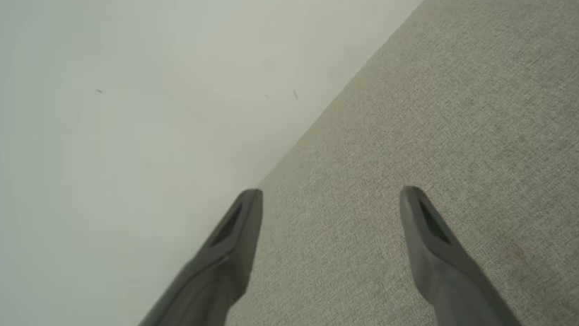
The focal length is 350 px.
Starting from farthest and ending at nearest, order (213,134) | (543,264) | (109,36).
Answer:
1. (213,134)
2. (109,36)
3. (543,264)

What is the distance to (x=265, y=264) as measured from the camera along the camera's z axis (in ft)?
1.041

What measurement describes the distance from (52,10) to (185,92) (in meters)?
0.193

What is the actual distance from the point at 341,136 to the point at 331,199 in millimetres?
75

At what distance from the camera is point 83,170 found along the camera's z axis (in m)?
0.661

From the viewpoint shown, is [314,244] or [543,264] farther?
[314,244]

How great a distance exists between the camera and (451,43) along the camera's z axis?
0.259 metres

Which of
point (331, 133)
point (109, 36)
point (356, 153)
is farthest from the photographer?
point (109, 36)

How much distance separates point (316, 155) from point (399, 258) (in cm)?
17.7

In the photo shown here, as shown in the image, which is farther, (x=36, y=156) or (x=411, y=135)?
(x=36, y=156)

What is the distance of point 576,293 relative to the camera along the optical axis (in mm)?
110

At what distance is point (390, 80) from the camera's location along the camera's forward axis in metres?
0.311

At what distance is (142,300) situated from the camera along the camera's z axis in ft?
2.746

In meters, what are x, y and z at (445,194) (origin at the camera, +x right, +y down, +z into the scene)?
(0.087, 0.017, 0.183)

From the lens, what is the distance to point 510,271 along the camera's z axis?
0.436 ft

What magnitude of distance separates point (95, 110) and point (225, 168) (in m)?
0.215

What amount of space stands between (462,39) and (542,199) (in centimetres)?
15.6

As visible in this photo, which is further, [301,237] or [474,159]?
[301,237]

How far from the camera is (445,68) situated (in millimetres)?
246

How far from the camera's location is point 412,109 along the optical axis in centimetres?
25.1

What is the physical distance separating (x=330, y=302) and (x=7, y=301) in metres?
0.942

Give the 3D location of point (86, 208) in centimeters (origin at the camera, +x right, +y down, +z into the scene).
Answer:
(-37.3, 8.7, 70.4)

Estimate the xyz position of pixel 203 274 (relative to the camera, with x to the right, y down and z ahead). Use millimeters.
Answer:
(-19, 26, 82)
